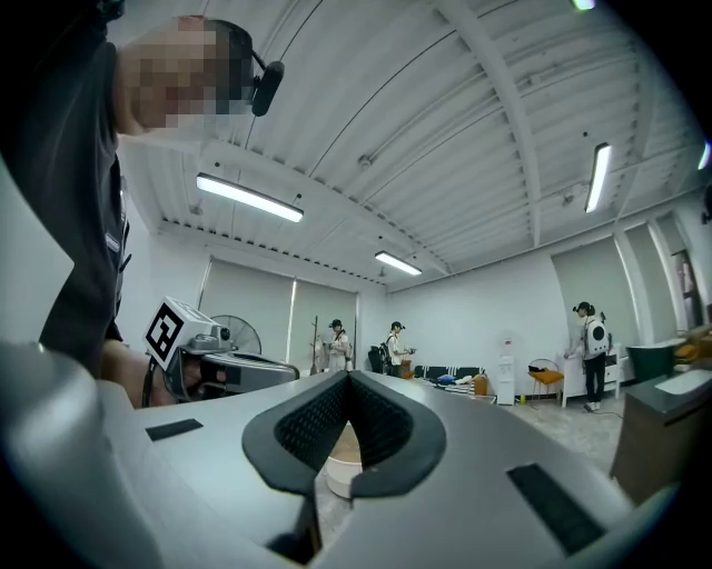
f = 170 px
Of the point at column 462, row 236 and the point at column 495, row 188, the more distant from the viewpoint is the point at column 462, row 236.
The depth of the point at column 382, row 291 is 4.63 meters.
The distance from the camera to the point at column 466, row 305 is 3.07 meters.
